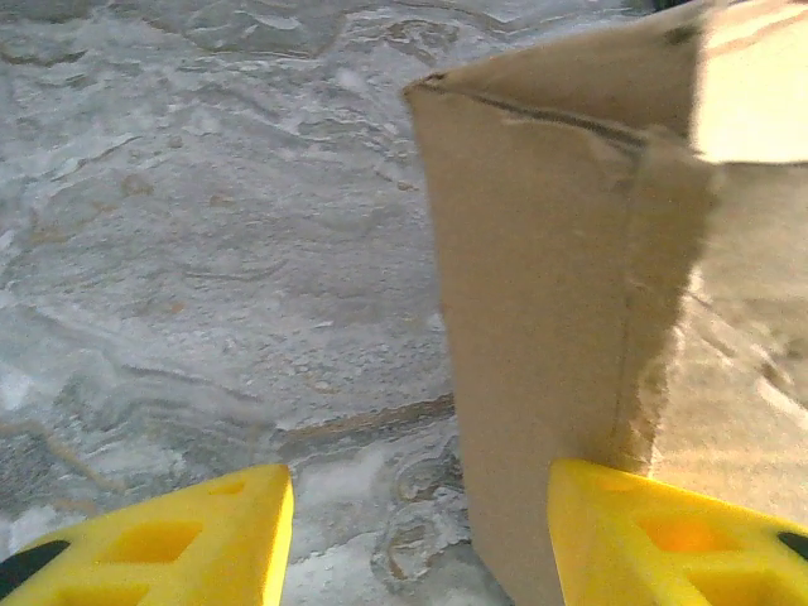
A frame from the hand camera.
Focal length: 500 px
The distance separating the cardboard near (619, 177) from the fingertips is 6.4 cm.
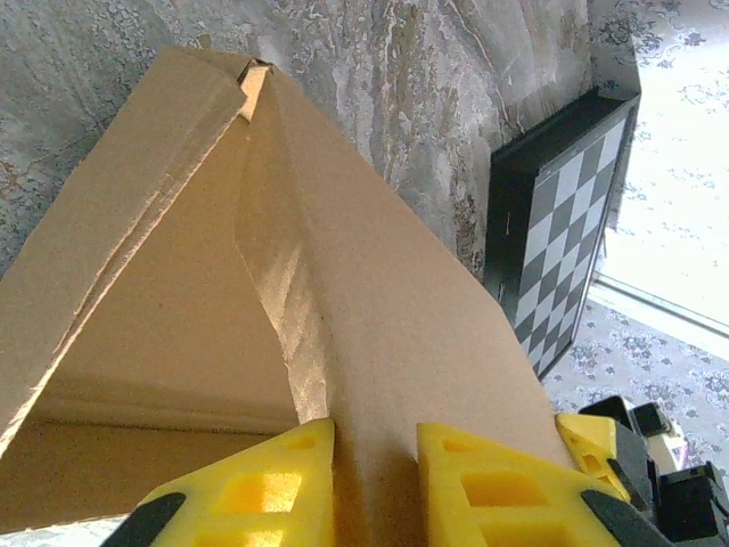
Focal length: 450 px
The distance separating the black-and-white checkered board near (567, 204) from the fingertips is 37.3 cm.
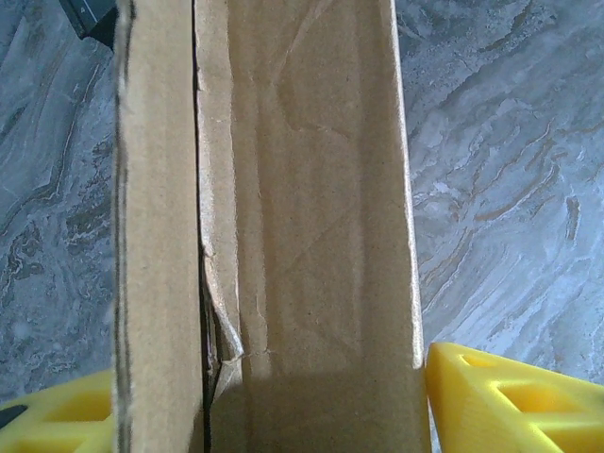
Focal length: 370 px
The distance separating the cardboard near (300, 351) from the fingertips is 1.6 cm.
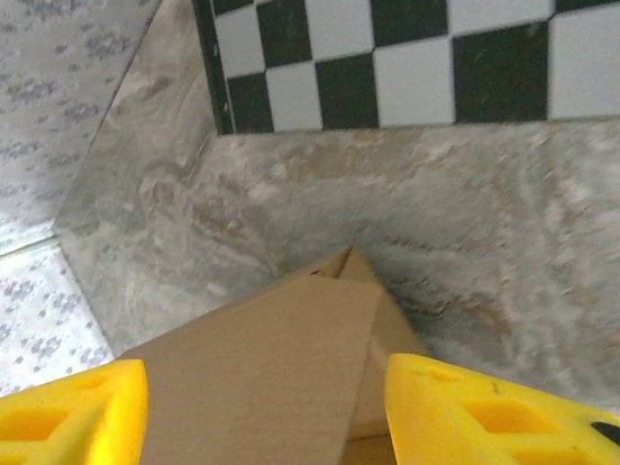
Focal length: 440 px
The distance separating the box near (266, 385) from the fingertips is 9.9 cm.
